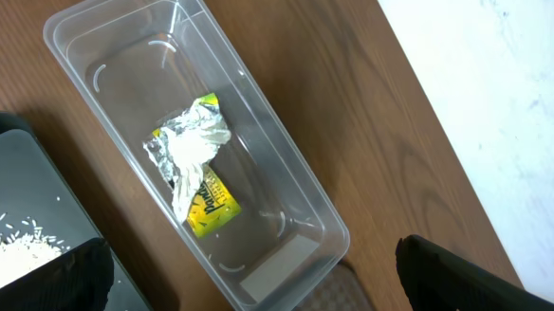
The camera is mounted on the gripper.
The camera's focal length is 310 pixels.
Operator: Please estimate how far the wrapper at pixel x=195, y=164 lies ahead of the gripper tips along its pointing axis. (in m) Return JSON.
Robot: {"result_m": 0.202}
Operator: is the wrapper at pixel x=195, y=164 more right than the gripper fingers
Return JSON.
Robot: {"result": false}
